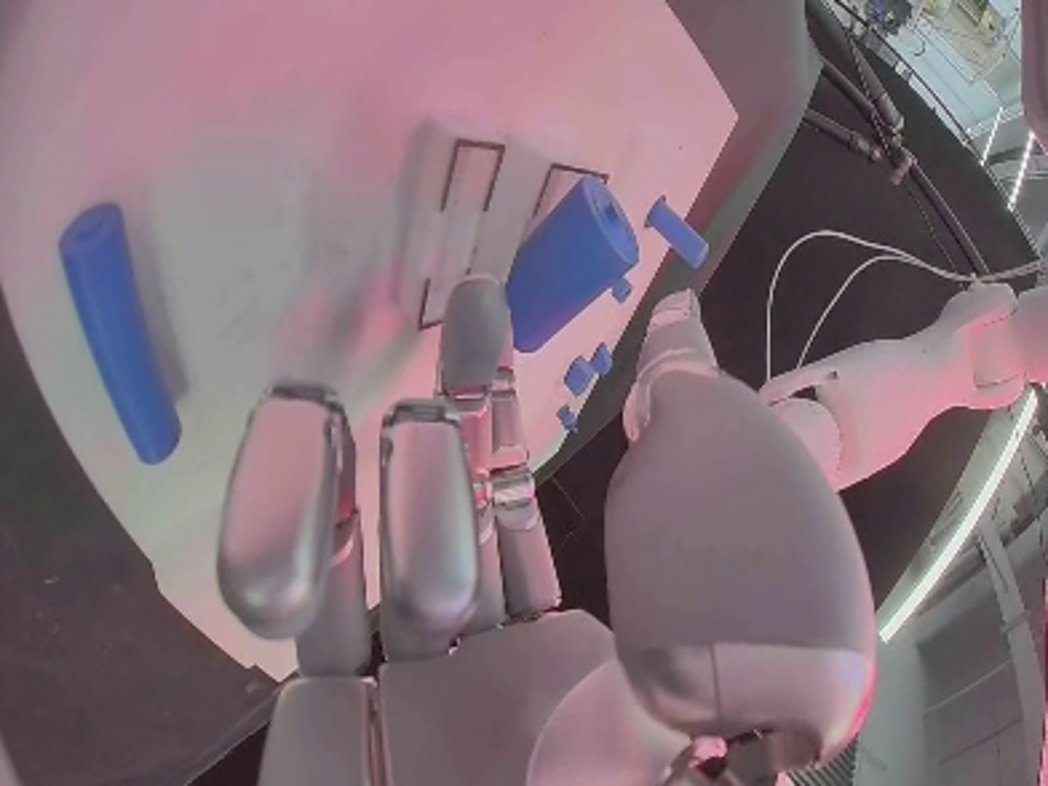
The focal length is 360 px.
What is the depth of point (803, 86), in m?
0.36
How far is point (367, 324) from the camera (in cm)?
11.0
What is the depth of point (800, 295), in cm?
65.1
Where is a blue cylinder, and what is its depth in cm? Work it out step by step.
Position in the image: (584, 247)
Edges: (531, 238), (593, 300)
Apparent size = sqrt((593 - 531)**2 + (300 - 238)**2) = 88 px
Real size ~ 2.9 cm
Depth = focal length * real size / apparent size = 360 * 2.9 / 88 = 11.9 cm
